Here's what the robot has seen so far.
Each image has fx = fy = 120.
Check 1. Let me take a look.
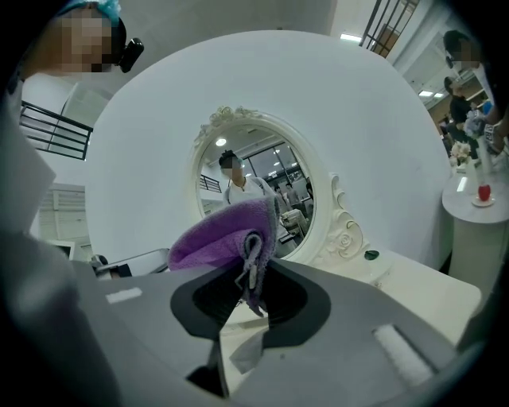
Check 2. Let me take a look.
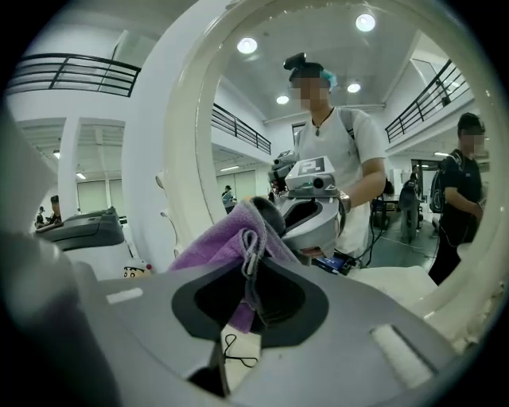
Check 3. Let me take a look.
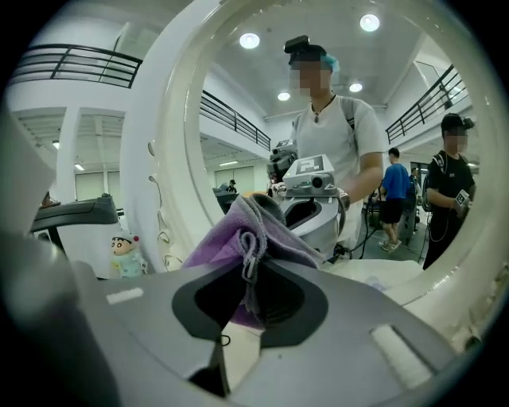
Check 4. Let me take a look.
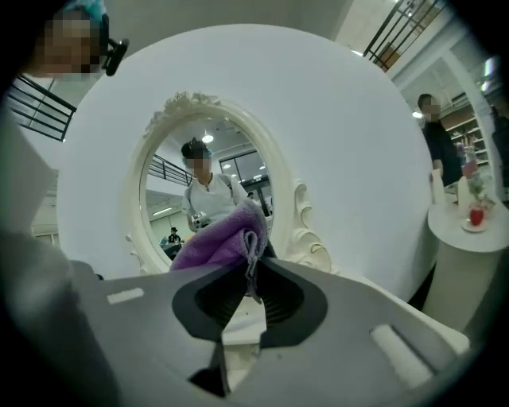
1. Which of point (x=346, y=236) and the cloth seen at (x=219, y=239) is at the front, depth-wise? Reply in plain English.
I'd say the cloth seen at (x=219, y=239).
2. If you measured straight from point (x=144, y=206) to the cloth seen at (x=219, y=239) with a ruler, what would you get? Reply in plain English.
Looks like 44.4 cm.
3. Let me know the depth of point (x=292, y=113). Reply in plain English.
Approximately 32.9 cm.
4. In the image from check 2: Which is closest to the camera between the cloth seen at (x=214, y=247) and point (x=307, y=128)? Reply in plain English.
Looks like the cloth seen at (x=214, y=247).
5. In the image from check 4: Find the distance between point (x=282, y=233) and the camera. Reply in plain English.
32.0 cm from the camera.
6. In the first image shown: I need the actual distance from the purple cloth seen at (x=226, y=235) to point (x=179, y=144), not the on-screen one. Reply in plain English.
About 56.3 cm apart.
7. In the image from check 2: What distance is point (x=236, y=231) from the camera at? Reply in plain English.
Somewhere near 11.0 cm.
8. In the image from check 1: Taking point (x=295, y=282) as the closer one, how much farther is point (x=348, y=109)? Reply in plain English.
I'd say 32.3 cm.
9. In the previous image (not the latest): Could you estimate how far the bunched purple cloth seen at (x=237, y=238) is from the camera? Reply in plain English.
10.4 cm or so.
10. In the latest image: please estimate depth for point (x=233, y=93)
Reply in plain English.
Its depth is about 32.9 cm.
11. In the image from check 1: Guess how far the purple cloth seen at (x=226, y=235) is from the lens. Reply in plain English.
Approximately 10.3 cm.
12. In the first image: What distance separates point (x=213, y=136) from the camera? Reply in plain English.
Estimated at 46.2 cm.
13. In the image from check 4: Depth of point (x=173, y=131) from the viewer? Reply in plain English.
I'd estimate 36.5 cm.
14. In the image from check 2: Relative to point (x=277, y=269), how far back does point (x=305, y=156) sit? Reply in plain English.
Looks like 47.3 cm.
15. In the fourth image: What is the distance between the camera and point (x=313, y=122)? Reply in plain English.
I'd say 33.0 cm.
